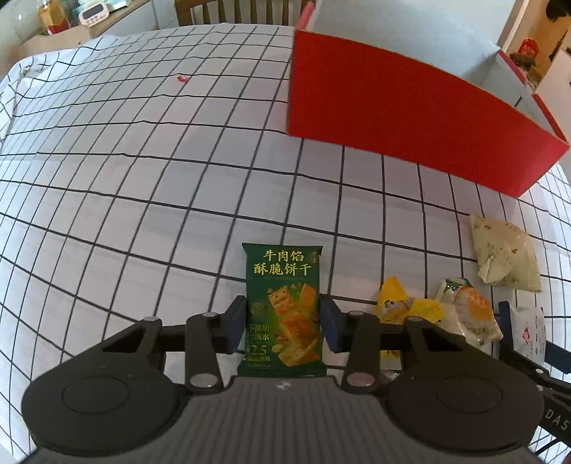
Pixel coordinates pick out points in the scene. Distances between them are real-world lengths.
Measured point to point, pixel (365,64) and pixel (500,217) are 208 mm apart.
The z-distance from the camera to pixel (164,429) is 40 mm.
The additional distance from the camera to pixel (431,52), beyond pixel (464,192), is 46 mm.
